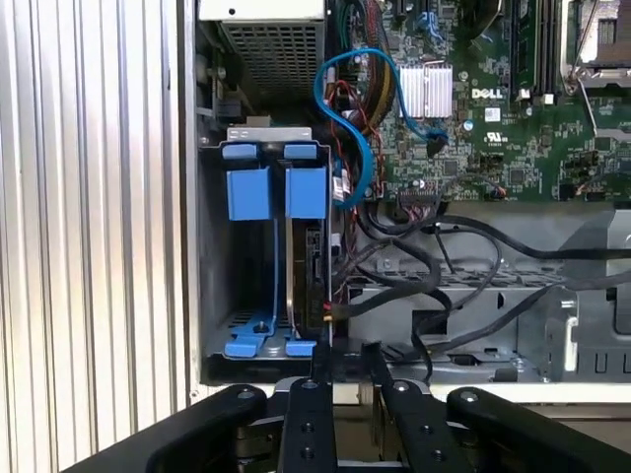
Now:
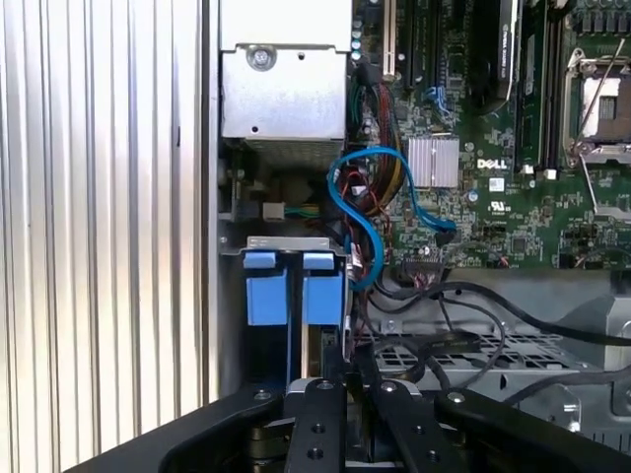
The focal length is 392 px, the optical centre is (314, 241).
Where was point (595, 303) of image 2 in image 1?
[595, 219]
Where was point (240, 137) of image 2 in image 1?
[216, 20]
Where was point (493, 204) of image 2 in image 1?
[489, 135]
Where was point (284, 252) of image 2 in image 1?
[266, 148]
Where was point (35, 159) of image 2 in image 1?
[25, 102]
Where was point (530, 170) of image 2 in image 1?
[527, 95]
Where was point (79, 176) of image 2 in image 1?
[70, 119]
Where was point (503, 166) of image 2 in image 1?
[498, 95]
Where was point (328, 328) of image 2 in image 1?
[313, 226]
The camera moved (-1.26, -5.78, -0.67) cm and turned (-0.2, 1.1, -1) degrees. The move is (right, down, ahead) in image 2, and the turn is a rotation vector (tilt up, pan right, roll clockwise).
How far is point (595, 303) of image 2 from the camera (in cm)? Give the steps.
Match in image 1: (595, 219)
Lens distortion: small
With the camera's turn undone = (595, 219) rotated by (0.2, -1.1, 1) degrees = (584, 223)
Shift in y = 223 - 303 = -80 px
Pixels from centre = 223 - 241 = -18 px
Depth = (focal length · move down - pixels from centre · move ahead) / shift = (392 · (-5.78) - (-18) · (-0.67)) / (-80) = (-2265.76 - 12.06) / (-80) = -2277.82 / (-80) = 28.5 cm
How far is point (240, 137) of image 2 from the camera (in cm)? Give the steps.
Match in image 1: (216, 20)
Lens distortion: small
With the camera's turn undone = (216, 20) rotated by (0.2, -1.1, 1) degrees = (212, 15)
Shift in y = 15 - 137 = -122 px
Pixels from centre = 15 - 241 = -226 px
Depth = (focal length · move down - pixels from centre · move ahead) / shift = (392 · (-5.78) - (-226) · (-0.67)) / (-122) = (-2265.76 - 151.42) / (-122) = -2417.18 / (-122) = 19.8 cm
